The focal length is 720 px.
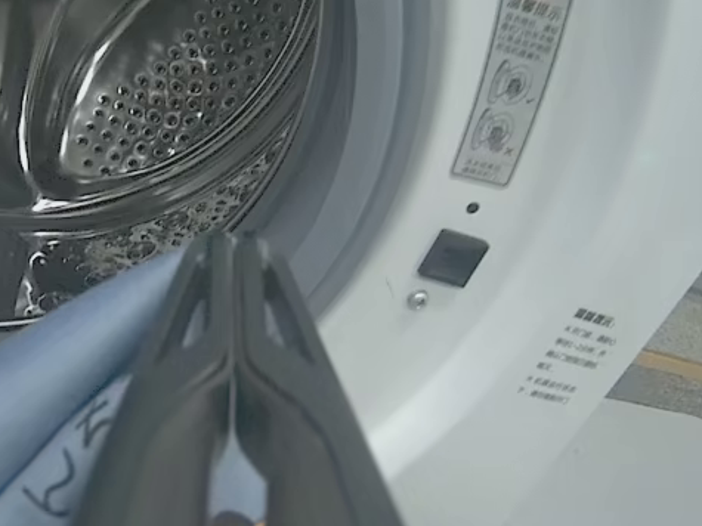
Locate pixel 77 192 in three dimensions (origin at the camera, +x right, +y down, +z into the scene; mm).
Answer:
(-241, -61, 615)

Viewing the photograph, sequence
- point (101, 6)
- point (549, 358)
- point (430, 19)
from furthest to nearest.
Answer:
point (101, 6), point (549, 358), point (430, 19)

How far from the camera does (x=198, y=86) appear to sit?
0.594 metres

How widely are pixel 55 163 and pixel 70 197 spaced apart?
3.3 centimetres

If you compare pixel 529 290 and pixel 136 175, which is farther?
pixel 136 175

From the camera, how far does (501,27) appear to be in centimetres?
25.7

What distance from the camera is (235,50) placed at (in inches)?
22.93

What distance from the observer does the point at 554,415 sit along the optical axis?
0.350 metres

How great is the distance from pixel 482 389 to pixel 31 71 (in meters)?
0.464

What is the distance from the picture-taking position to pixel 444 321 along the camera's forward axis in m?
0.323

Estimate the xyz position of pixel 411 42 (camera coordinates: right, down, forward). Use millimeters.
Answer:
(21, -76, 250)

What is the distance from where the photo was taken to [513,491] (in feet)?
1.232

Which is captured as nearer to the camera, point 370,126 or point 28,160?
point 370,126

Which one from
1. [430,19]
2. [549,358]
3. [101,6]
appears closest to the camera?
[430,19]

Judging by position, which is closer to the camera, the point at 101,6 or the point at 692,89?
the point at 692,89

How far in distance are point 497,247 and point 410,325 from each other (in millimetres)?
51

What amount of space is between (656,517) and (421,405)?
1.015 m

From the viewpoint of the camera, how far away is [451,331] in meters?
0.325

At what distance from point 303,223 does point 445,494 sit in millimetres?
161

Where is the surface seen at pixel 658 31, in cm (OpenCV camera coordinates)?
(10.4, -7.8, 25.2)

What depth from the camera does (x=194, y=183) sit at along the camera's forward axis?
61.6 centimetres

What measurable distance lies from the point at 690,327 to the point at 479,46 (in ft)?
4.729

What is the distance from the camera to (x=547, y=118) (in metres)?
0.280
